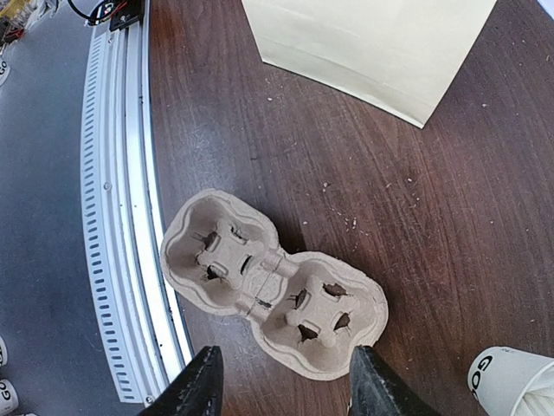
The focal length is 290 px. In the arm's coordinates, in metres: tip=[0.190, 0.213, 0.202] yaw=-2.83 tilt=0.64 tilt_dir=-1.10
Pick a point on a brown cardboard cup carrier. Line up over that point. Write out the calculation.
Brown cardboard cup carrier: pixel (310, 307)
Going straight down, the gripper lands at: (309, 303)
Offset right in the image ≈ 0.001 m
Offset up in the image ≈ -0.003 m
Image right, in the arm's axes = (cos(yaw), sin(yaw)) = (cos(-2.83), sin(-2.83)) = (-0.952, -0.307)
Image up, in the arm's axes = (-sin(yaw), cos(yaw)) = (0.307, -0.952)
Move = offset right * image right + offset up * image up = 0.001 * (-0.952, -0.307) + (-0.003) * (0.307, -0.952) = (-0.002, 0.003) m
New position = tip + move = (0.190, 0.213) + (-0.002, 0.003) = (0.188, 0.216) m
Distance to move = sqrt((-0.002)^2 + 0.003^2) = 0.004 m
Lined up to begin with (within 0.02 m)? 0.004 < 0.02, so yes
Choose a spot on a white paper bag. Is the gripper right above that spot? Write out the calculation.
White paper bag: pixel (395, 54)
Going straight down, the gripper lands at: (309, 303)
Offset right in the image ≈ 0.087 m
Offset up in the image ≈ 0.202 m
Image right, in the arm's axes = (cos(yaw), sin(yaw)) = (cos(-2.83), sin(-2.83)) = (-0.952, -0.307)
Image up, in the arm's axes = (-sin(yaw), cos(yaw)) = (0.307, -0.952)
Move = offset right * image right + offset up * image up = 0.087 * (-0.952, -0.307) + 0.202 * (0.307, -0.952) = (-0.021, -0.219) m
New position = tip + move = (0.190, 0.213) + (-0.021, -0.219) = (0.169, -0.006) m
Distance to move = sqrt((-0.021)^2 + (-0.219)^2) = 0.220 m
Lined up (within 0.02 m)? 0.220 >= 0.02, so no
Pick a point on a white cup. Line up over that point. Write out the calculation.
White cup: pixel (503, 373)
Going straight down, the gripper lands at: (309, 303)
Offset right in the image ≈ 0.180 m
Offset up in the image ≈ -0.077 m
Image right, in the arm's axes = (cos(yaw), sin(yaw)) = (cos(-2.83), sin(-2.83)) = (-0.952, -0.307)
Image up, in the arm's axes = (-sin(yaw), cos(yaw)) = (0.307, -0.952)
Move = offset right * image right + offset up * image up = 0.180 * (-0.952, -0.307) + (-0.077) * (0.307, -0.952) = (-0.195, 0.018) m
New position = tip + move = (0.190, 0.213) + (-0.195, 0.018) = (-0.005, 0.231) m
Distance to move = sqrt((-0.195)^2 + 0.018^2) = 0.196 m
Lined up to begin with (within 0.02 m)? 0.196 >= 0.02, so no
